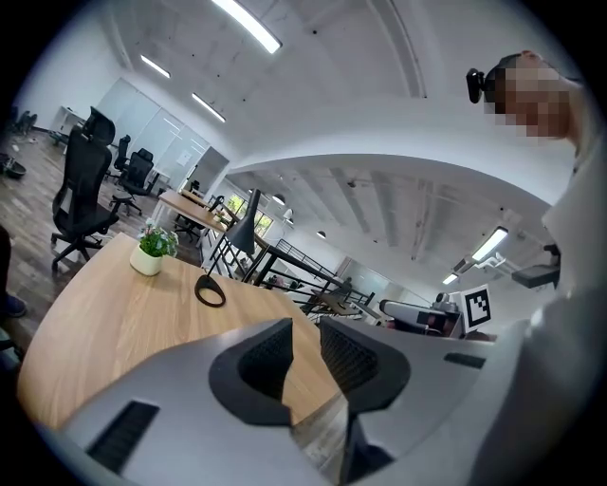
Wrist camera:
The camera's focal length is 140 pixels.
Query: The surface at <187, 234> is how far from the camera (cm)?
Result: About 262.7 cm
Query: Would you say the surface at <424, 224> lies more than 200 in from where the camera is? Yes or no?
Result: No
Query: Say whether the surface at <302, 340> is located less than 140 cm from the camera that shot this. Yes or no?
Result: Yes
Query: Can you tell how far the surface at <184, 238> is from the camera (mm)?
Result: About 2398 mm
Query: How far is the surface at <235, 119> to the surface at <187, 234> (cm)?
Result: About 368.8 cm
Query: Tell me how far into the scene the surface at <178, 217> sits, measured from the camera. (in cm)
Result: About 282.3 cm
